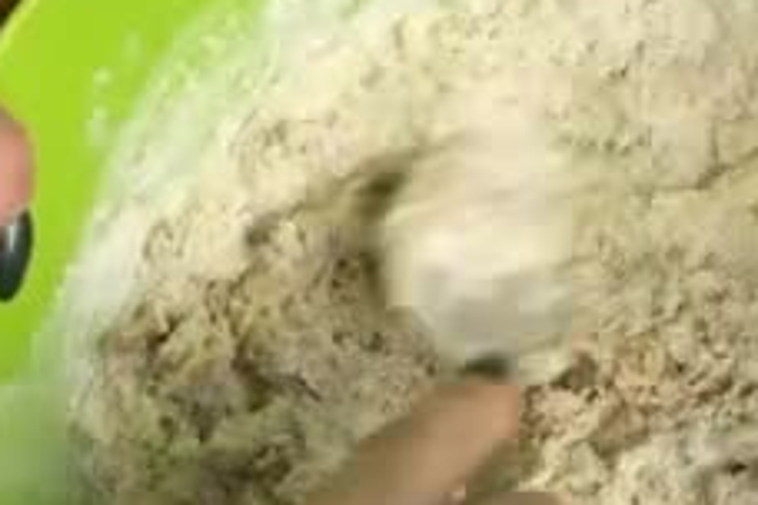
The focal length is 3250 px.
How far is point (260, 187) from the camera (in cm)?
68.6
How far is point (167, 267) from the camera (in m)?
0.68
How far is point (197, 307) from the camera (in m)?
0.68
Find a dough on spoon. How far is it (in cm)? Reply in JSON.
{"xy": [483, 247], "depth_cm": 68.3}
